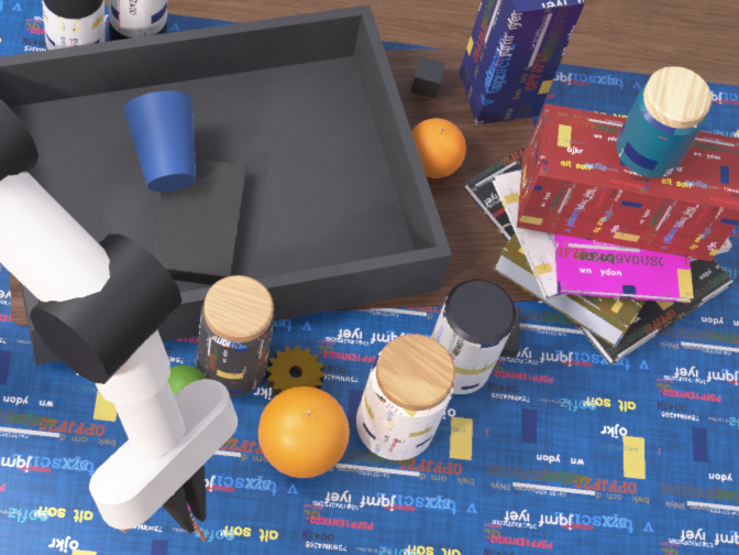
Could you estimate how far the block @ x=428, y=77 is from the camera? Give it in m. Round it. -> About 1.6 m.
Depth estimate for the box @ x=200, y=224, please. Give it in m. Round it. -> About 1.5 m.
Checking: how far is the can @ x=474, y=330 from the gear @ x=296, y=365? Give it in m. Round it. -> About 0.2 m.
